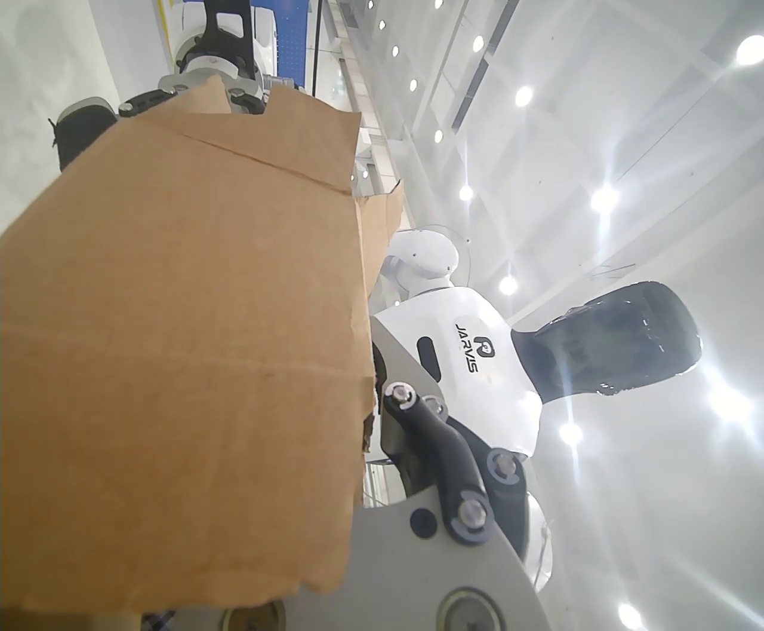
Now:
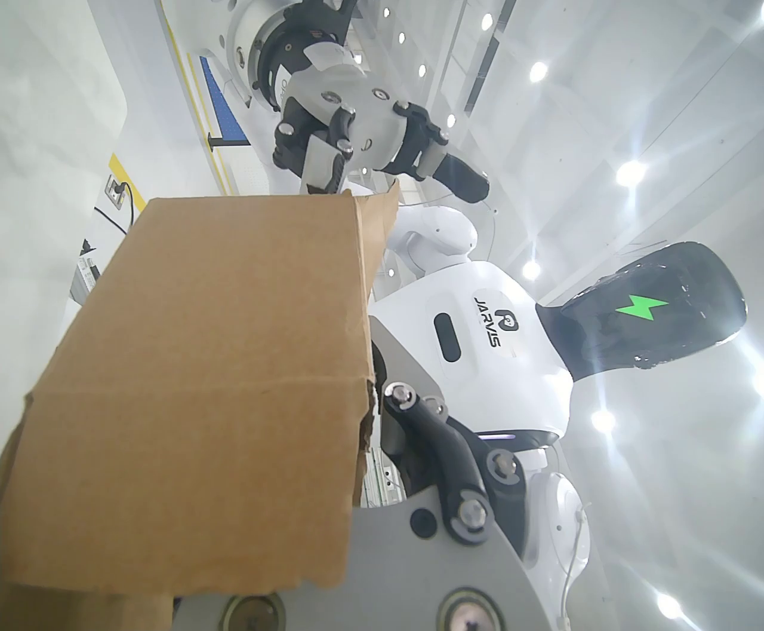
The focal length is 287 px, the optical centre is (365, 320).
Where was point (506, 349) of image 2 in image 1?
[483, 375]
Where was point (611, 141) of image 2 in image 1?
[588, 167]
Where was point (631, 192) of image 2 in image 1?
[604, 217]
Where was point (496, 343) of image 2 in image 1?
[474, 368]
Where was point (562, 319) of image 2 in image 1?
[534, 346]
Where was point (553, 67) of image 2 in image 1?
[537, 93]
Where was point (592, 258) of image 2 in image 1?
[566, 277]
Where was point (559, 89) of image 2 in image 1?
[542, 115]
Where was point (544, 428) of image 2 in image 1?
[514, 450]
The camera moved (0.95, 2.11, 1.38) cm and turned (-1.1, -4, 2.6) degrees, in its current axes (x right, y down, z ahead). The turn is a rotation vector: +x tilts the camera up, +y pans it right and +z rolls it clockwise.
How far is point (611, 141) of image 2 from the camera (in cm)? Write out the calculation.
Match in image 1: (588, 167)
Lens distortion: too large to triangulate
Estimated depth ≈ 330.2 cm
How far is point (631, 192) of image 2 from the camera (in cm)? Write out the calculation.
Match in image 1: (604, 217)
Lens distortion: too large to triangulate
Estimated depth ≈ 329.2 cm
